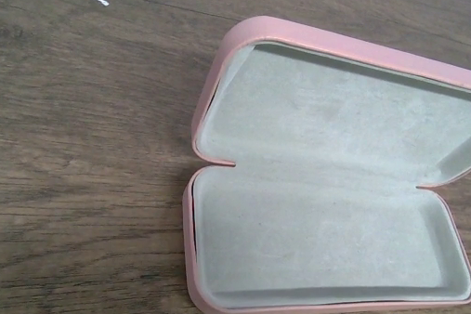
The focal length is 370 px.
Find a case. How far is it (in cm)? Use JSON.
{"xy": [328, 133], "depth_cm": 18.2}
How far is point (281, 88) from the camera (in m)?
0.152
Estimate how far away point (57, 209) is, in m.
0.155
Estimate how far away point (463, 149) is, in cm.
20.0
